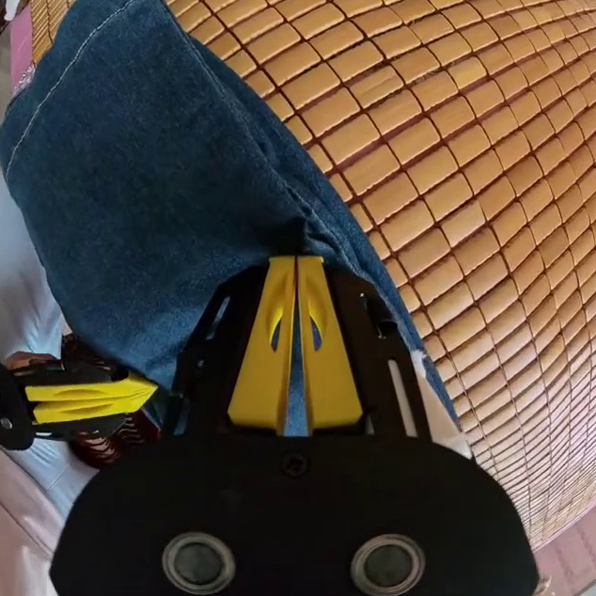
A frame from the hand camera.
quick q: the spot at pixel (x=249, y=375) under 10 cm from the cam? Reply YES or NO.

YES.

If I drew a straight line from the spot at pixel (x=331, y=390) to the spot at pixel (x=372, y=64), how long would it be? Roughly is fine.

17 cm.

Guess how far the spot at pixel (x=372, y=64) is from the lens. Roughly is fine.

11 cm.

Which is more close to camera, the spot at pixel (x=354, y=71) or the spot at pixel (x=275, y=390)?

The spot at pixel (x=275, y=390).

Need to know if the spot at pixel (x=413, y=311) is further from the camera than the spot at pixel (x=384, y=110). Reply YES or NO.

YES.

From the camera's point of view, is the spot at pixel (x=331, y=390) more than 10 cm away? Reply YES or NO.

NO.

